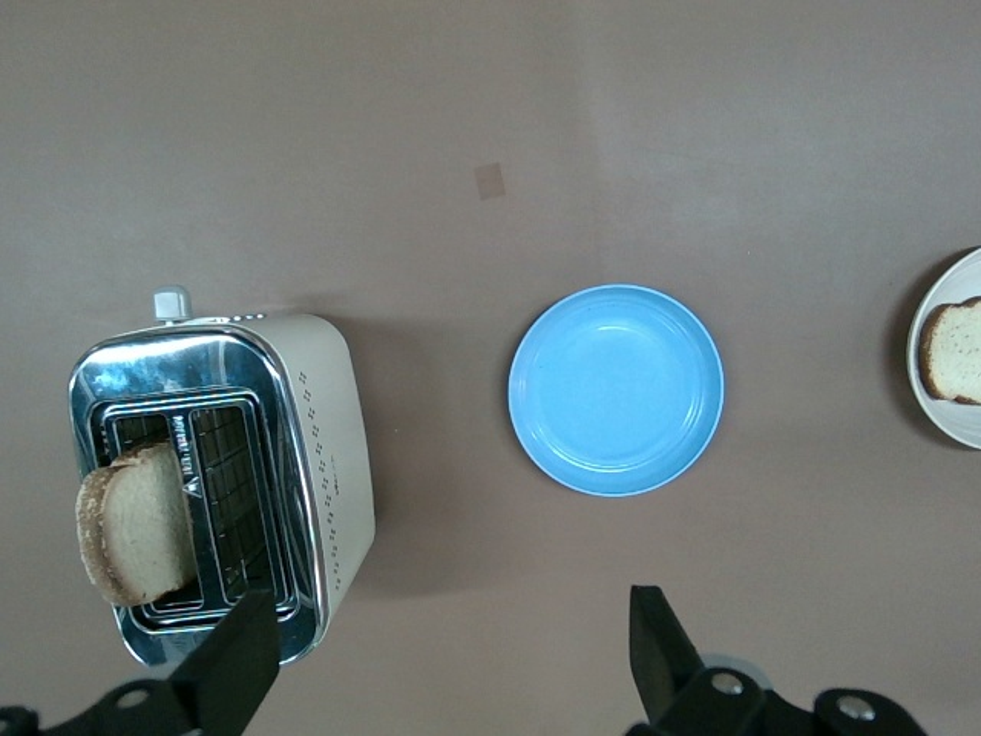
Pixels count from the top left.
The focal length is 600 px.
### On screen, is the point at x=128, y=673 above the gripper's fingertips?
No

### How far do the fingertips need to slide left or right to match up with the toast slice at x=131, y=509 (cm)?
22.3 cm left

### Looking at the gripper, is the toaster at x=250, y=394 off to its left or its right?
Left

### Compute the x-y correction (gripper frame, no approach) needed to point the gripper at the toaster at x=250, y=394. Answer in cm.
15.0 cm left / 2.9 cm up

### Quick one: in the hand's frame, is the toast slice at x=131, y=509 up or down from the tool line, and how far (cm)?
4.3 cm down

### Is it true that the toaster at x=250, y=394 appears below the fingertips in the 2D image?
No

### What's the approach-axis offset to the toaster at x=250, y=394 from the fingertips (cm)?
About 22.7 cm

